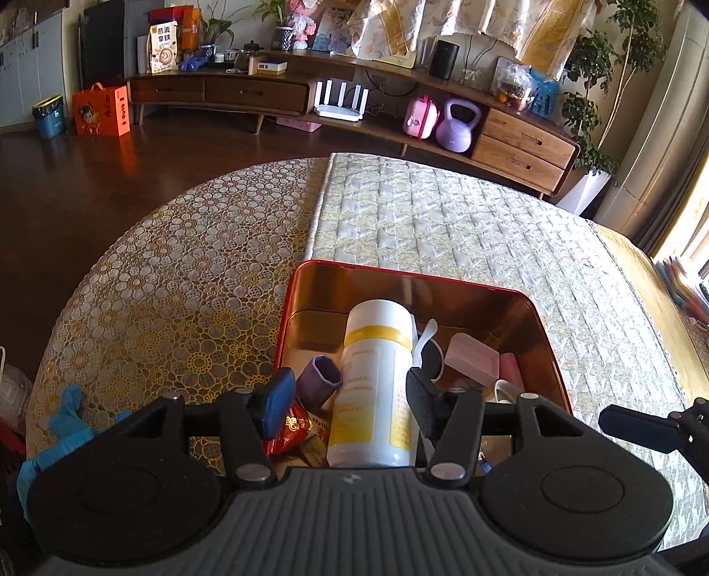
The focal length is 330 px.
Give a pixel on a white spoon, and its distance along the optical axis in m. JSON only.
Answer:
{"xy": [428, 332], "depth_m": 0.238}

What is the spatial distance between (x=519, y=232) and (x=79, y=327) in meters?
0.526

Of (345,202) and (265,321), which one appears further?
(345,202)

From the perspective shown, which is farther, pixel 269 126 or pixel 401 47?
pixel 269 126

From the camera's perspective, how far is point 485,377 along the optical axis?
224 mm

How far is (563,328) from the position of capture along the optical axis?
30.9 centimetres

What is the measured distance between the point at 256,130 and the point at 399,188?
4.801 feet

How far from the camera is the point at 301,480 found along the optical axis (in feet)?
0.188

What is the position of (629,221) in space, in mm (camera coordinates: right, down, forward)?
(1545, -411, 1322)

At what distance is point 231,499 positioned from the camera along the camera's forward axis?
2.01 inches

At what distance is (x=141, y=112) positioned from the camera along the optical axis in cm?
149.0

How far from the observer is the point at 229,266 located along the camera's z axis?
28.9 centimetres

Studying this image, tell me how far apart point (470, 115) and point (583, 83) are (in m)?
0.720

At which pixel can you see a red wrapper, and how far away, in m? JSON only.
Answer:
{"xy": [295, 427], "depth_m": 0.160}

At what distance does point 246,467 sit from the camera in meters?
0.061

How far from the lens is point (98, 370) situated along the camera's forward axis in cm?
19.4

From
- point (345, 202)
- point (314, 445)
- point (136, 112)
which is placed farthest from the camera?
point (136, 112)

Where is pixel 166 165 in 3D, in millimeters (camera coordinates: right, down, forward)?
(-857, -606, 1286)

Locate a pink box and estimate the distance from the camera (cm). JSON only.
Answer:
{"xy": [472, 361], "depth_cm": 23.1}

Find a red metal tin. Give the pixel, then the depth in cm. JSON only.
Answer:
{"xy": [412, 278], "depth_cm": 22.6}

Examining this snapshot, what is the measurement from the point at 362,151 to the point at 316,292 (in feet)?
5.049
